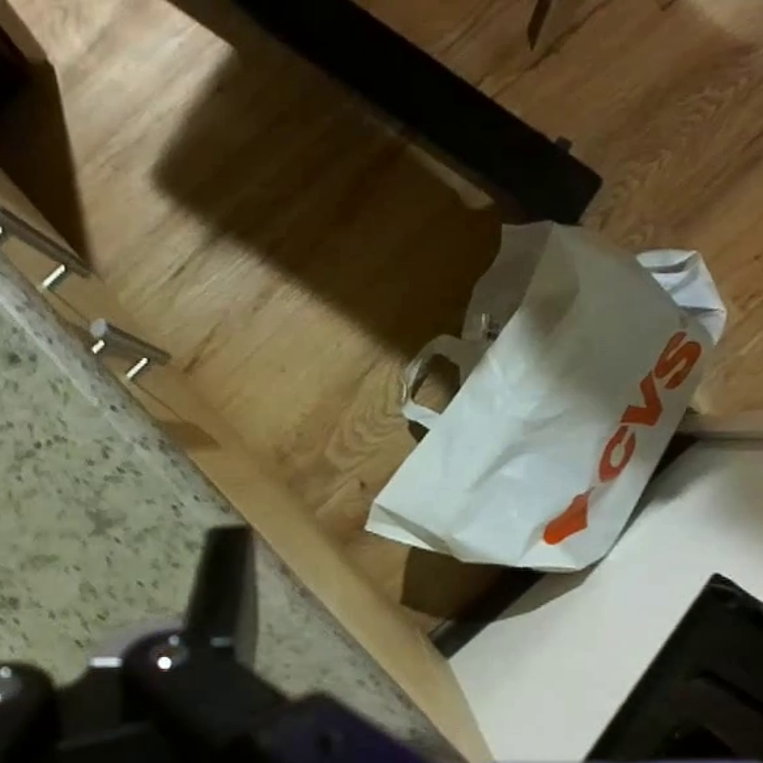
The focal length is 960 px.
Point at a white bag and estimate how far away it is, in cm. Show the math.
Location: (568, 406)
Opposite edges: (505, 566), (596, 236)
Apparent size = sqrt((596 - 505)^2 + (566 - 236)^2) = 342 px
True size: about 33.3 cm
Depth = focal length * true size / apparent size = 960 * 33.3 / 342 = 93.5 cm
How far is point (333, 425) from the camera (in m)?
1.190
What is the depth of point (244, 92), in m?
1.175
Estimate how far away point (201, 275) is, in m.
1.179
